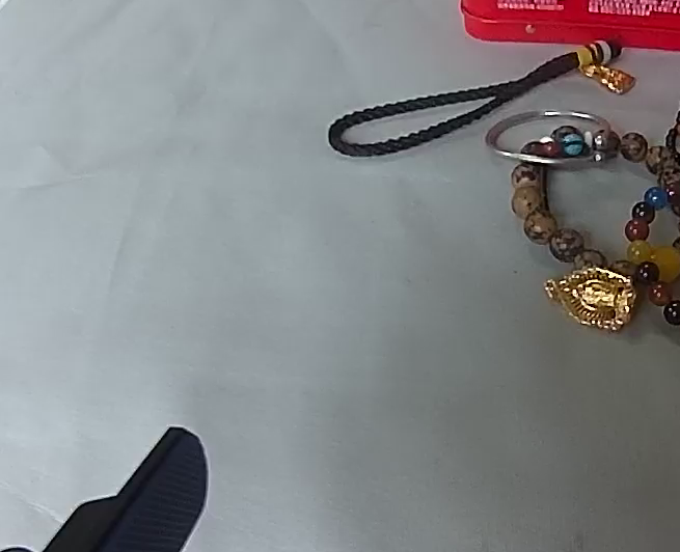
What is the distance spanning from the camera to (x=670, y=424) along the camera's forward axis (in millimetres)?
163

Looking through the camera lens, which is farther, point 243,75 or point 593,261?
point 243,75

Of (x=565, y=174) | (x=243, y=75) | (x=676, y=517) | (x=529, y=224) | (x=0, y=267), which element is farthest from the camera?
(x=243, y=75)

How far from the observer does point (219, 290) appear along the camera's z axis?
8.76 inches

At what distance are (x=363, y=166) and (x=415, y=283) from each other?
0.062m

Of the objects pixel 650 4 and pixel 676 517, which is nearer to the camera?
pixel 676 517

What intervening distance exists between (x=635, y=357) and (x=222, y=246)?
0.490ft

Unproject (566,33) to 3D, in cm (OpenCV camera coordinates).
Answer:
(10.7, -11.9, 27.9)

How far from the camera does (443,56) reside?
287mm

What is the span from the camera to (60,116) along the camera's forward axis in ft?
1.029

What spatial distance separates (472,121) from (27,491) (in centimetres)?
22.1

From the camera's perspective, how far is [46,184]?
0.279m

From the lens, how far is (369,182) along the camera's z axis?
24.2 cm

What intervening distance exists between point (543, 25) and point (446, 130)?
0.087 metres

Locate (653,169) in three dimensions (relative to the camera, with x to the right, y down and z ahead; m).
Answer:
(0.119, -0.041, 0.220)

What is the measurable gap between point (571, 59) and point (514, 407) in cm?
16.9

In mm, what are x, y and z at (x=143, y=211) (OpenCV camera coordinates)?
(-82, -26, 254)

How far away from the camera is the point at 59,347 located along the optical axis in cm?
22.1

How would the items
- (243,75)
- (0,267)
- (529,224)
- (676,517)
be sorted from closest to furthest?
(676,517) → (529,224) → (0,267) → (243,75)

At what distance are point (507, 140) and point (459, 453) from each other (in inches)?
5.20

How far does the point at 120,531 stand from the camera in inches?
3.26

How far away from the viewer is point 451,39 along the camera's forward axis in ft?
0.970
